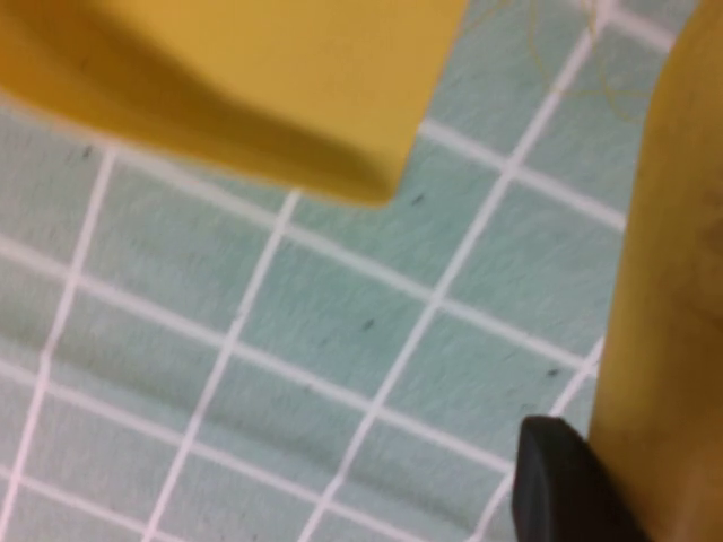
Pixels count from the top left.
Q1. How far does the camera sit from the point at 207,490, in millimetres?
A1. about 226 mm

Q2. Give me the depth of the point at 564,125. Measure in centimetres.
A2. about 17.1 cm

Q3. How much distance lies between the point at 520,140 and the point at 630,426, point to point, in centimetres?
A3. about 9.7 cm

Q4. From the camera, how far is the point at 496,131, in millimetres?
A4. about 173 mm

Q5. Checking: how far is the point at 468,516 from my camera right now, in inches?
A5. about 8.7 in

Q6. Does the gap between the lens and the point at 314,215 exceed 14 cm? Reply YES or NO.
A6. YES

